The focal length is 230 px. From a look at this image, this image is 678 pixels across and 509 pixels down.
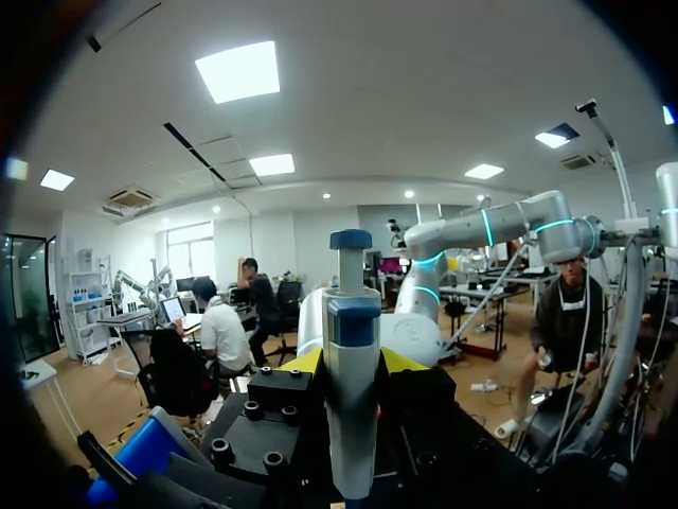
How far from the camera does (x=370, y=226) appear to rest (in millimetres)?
5517

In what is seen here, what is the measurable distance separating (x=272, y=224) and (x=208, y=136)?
3300 mm

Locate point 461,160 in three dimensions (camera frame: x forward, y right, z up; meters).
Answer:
(3.080, 1.823, 1.720)

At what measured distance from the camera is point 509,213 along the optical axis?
0.458m

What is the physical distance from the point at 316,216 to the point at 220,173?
274.9 centimetres

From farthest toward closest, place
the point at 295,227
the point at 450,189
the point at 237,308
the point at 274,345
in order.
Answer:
the point at 295,227
the point at 450,189
the point at 274,345
the point at 237,308

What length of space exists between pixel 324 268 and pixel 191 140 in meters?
3.945

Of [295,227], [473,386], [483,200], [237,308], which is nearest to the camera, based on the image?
[473,386]

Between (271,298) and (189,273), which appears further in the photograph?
(189,273)

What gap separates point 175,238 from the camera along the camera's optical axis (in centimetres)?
453.4

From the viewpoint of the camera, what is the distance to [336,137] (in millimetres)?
2385

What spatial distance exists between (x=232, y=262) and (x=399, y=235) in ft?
13.378

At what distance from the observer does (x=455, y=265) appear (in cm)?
434.9

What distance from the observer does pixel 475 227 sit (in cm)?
51.2

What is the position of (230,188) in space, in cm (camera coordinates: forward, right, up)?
(335.5, -208.3, 134.5)

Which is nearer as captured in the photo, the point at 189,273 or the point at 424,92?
the point at 424,92

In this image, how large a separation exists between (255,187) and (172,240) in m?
3.295

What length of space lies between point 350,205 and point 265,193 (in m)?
2.239

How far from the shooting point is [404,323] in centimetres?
28.6

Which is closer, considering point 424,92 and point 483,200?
point 424,92

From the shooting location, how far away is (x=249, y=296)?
7.501 feet

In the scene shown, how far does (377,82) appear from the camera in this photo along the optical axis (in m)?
1.436

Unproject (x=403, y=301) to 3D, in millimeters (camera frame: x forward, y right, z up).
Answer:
(477, 115, -79)
